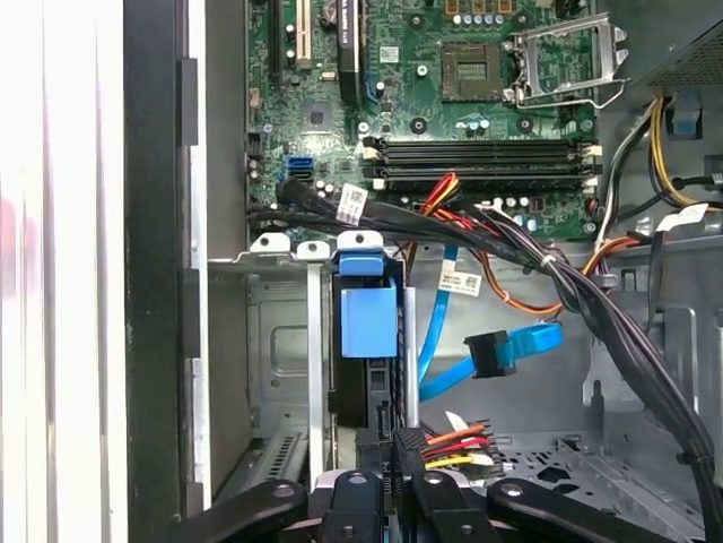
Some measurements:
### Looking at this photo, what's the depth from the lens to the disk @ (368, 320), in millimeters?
approx. 170mm

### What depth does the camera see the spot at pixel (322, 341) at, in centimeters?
approx. 17.6cm

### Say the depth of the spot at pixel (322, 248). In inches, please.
approx. 6.7in

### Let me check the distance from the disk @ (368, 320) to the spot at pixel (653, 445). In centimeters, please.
approx. 21.2cm

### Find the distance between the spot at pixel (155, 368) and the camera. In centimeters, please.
approx. 15.3cm

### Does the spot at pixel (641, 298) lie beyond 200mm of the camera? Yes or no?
yes

